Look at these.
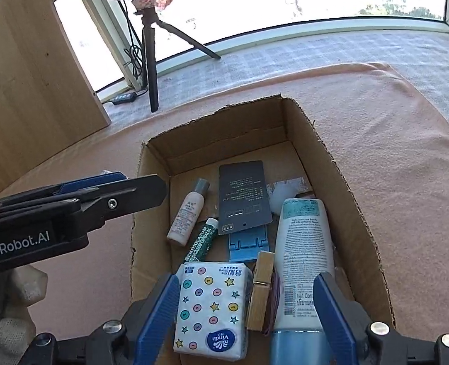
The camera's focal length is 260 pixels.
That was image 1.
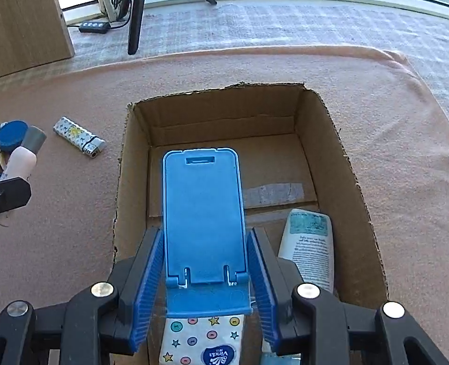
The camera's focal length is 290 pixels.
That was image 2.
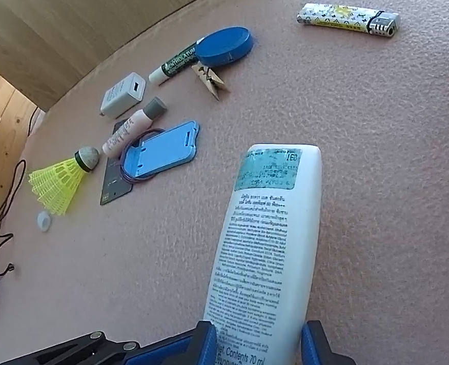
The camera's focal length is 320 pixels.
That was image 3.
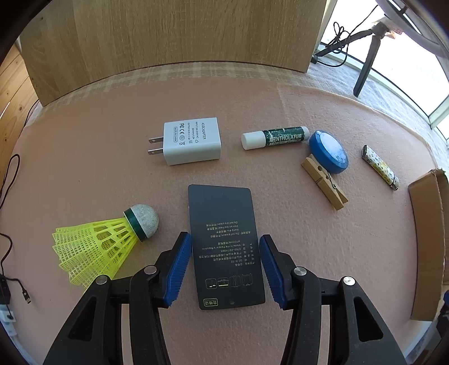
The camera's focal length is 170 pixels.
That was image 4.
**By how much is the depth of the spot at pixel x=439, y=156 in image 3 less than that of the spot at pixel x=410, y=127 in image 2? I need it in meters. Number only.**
0.168

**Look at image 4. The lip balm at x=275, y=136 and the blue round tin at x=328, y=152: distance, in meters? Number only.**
0.055

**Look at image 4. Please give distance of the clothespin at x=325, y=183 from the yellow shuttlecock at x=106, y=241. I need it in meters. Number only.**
0.182

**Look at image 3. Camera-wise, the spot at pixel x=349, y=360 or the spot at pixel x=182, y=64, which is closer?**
spot at pixel x=349, y=360

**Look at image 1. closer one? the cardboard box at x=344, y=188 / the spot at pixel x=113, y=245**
cardboard box at x=344, y=188

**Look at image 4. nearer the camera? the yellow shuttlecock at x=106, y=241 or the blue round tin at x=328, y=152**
yellow shuttlecock

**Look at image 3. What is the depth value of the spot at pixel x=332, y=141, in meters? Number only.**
0.176

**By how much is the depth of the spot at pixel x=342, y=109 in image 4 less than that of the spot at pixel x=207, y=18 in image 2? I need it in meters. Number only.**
0.239

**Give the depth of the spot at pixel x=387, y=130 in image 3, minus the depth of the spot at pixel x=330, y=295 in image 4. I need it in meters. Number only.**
0.098

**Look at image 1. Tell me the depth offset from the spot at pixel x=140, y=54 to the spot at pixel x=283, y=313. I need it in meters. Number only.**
-0.316

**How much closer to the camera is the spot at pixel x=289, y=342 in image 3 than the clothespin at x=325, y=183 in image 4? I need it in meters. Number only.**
0.043

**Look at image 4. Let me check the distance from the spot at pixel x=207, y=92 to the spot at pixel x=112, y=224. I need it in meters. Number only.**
0.174

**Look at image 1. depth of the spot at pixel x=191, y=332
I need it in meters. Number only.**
0.165

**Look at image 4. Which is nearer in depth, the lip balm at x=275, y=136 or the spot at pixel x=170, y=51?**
lip balm at x=275, y=136

